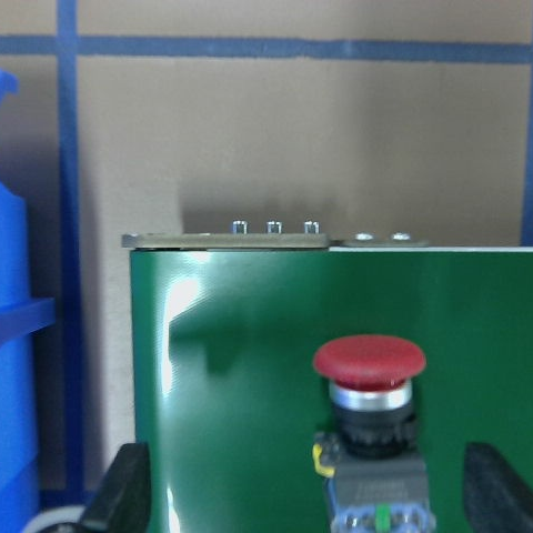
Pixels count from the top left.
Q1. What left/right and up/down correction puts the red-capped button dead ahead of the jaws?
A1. 0.021 m to the right, 0.017 m up

